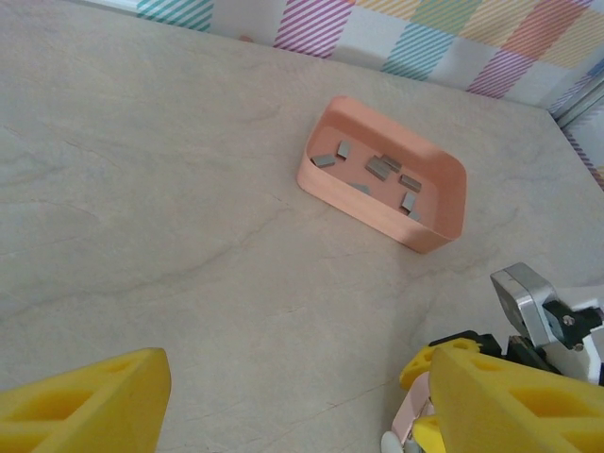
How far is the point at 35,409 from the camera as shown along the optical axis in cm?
6.7

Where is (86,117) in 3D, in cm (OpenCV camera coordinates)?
(-19.6, -10.3, 34.2)

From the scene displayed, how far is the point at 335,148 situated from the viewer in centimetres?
43.6

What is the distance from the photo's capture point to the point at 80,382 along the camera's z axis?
71mm

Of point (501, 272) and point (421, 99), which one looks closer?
point (501, 272)

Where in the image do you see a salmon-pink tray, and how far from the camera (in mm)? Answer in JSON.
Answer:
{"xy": [368, 212], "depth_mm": 372}

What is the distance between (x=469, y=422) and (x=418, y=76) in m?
0.622

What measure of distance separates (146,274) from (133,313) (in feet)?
0.106

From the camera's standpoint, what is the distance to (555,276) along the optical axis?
1.502ft

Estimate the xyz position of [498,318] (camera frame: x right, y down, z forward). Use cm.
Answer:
(21.3, 9.6, 38.8)

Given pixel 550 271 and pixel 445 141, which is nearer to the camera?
pixel 550 271

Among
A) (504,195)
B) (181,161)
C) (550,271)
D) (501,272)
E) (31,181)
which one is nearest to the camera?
(501,272)

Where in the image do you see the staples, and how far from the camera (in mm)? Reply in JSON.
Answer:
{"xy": [379, 168], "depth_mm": 438}

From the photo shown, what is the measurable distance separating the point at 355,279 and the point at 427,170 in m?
0.191

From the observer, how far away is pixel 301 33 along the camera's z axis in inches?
19.89

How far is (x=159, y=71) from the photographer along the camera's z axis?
1.333ft

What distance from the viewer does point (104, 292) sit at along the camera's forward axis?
0.269 m

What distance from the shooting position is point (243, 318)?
0.967ft

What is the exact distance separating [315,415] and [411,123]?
0.409 metres
